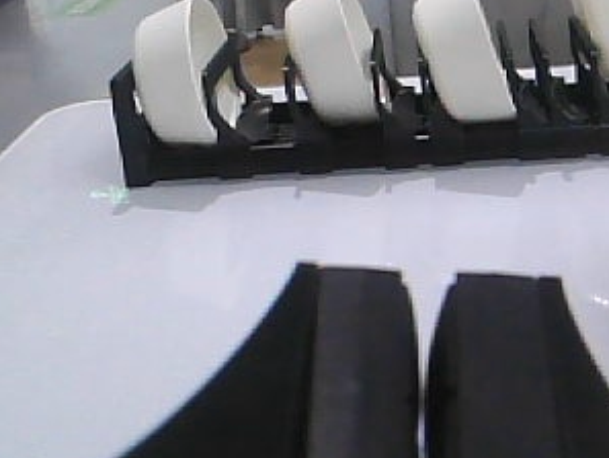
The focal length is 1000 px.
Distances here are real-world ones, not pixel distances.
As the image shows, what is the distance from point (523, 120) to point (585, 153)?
50 millimetres

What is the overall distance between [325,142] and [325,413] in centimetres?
62.4

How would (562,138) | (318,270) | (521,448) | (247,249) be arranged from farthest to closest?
(562,138) → (247,249) → (318,270) → (521,448)

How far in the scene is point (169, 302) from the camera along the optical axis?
0.574 metres

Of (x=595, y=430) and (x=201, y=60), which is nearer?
(x=595, y=430)

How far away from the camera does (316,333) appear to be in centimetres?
10.0

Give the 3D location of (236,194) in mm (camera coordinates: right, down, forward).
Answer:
(-46, -24, 701)

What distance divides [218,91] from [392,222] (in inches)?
7.73

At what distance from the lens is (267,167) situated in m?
0.721

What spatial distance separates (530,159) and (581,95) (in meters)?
0.096

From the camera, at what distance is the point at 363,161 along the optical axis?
2.336 ft

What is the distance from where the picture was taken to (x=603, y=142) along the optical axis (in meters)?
0.683

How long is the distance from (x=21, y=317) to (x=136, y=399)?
0.392 feet

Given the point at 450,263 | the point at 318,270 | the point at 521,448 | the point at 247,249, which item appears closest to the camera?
the point at 521,448

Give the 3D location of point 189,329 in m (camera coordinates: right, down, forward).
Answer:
(-0.059, 0.051, 0.544)

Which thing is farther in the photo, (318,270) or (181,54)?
(181,54)

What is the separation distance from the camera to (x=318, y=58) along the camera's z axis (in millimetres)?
697

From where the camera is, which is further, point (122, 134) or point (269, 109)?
point (269, 109)

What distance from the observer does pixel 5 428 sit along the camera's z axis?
0.486 metres

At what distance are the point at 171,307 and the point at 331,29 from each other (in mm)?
236

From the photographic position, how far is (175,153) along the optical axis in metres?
0.728

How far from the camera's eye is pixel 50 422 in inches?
19.08

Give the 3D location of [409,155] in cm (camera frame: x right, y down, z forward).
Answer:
(7.3, -5.2, 70.5)
